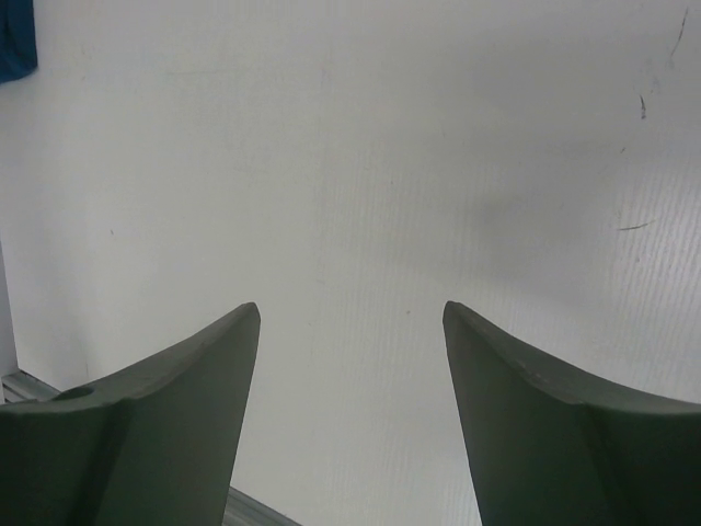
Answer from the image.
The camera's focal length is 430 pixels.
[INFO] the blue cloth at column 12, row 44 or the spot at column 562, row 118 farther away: The blue cloth at column 12, row 44
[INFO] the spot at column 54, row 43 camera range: 52.1 cm
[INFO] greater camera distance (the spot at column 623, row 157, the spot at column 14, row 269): The spot at column 14, row 269
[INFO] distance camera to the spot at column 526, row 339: 29.9 cm
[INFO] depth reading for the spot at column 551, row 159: 27.2 cm
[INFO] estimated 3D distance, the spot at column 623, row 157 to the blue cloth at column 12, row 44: 66.4 cm
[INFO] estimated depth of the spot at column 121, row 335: 53.7 cm
